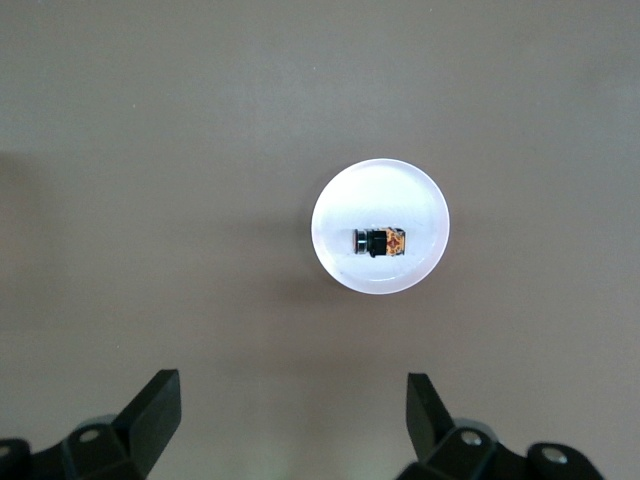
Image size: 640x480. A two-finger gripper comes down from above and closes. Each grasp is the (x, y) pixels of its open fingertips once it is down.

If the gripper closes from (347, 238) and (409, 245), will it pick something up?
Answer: Yes

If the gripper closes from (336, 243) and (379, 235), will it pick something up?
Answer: No

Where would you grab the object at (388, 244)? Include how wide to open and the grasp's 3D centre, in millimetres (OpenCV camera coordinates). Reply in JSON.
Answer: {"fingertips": [[378, 219], [378, 259]], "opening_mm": 57, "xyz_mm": [77, -2, 535]}

